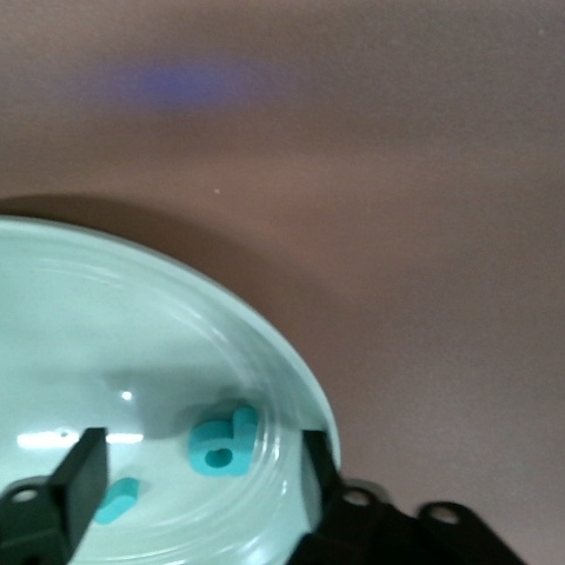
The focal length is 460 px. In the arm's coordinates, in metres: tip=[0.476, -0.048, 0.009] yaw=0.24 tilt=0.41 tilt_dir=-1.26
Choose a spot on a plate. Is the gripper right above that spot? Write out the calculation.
Plate: pixel (13, 334)
Spot straight below the gripper: (207, 450)
Offset right in the picture ≈ -0.059 m
Offset up in the picture ≈ 0.050 m
Picture right, in the arm's axes = (cos(yaw), sin(yaw)) = (cos(0.24), sin(0.24)) = (0.971, 0.238)
Picture up, in the arm's axes = (-sin(yaw), cos(yaw)) = (-0.238, 0.971)
Move = offset right × picture right + offset up × picture up = -0.059 × (0.971, 0.238) + 0.050 × (-0.238, 0.971) = (-0.069, 0.035) m
Goal = tip + move = (0.476, -0.048) + (-0.069, 0.035) = (0.407, -0.013) m
Distance to move = √((-0.069)² + 0.035²) = 0.077 m
Lined up (within 0.02 m)? 0.077 ≥ 0.02, so no
